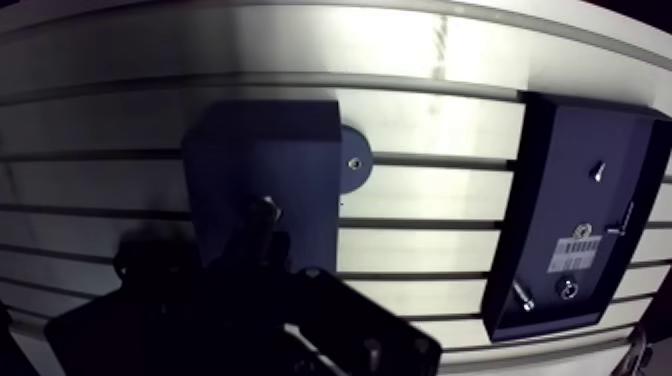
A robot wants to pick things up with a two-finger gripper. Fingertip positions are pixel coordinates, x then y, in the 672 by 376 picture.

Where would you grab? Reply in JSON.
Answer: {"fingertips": [[543, 282], [586, 288]]}

